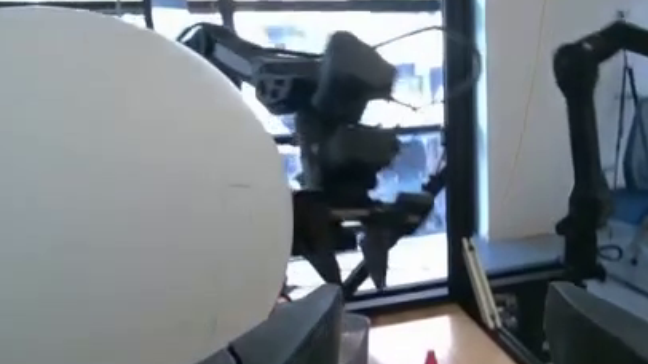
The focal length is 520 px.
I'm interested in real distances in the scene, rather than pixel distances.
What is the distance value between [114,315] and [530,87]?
3.22m

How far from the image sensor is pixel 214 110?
0.780 feet

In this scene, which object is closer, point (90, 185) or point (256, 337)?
point (256, 337)

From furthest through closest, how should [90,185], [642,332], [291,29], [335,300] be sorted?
[291,29]
[90,185]
[335,300]
[642,332]

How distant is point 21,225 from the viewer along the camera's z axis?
0.20 metres

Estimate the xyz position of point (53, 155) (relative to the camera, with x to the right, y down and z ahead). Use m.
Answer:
(-0.097, -0.009, 0.204)

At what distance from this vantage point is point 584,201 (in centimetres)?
86.5

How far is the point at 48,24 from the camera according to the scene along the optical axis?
8.83 inches

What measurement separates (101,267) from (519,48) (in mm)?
3189

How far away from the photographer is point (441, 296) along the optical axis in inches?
33.81

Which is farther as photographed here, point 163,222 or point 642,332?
point 163,222

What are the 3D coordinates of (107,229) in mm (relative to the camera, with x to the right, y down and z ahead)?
(-79, 18, 204)

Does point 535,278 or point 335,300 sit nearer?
point 335,300

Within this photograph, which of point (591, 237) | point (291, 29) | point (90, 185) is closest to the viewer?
point (90, 185)

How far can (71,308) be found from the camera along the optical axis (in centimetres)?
19.9

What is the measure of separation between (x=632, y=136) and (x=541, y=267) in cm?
264.0

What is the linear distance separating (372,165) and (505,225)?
3.02 m

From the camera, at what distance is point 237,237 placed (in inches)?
9.05

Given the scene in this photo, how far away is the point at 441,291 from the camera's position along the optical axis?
0.87m

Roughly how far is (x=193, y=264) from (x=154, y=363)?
0.136ft

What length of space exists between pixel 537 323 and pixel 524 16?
8.413 ft

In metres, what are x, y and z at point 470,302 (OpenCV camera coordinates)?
(0.241, 0.199, 0.819)

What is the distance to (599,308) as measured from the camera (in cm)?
8.4
